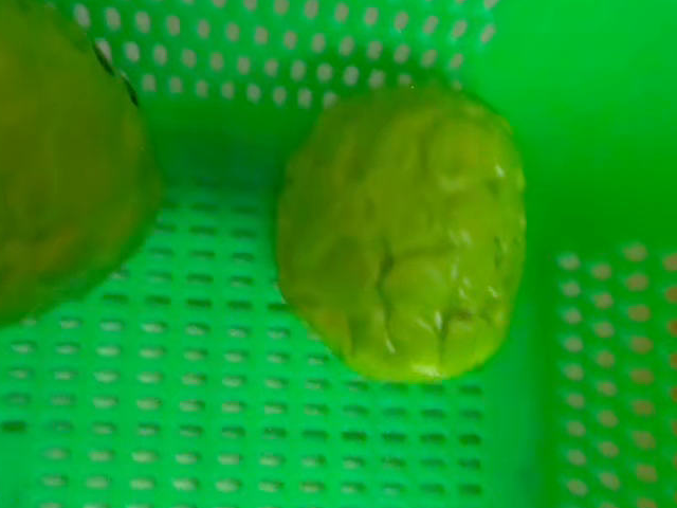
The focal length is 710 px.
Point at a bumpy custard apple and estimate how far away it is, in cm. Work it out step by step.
Location: (399, 212)
Edge pixels: (277, 234), (525, 234)
Apparent size = 525 − 277 = 248 px
True size ≈ 5.6 cm
Distance = focal length × true size / apparent size = 710 × 5.6 / 248 = 16.0 cm
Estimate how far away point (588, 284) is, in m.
0.192
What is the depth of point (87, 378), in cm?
19.7
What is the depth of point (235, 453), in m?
0.199
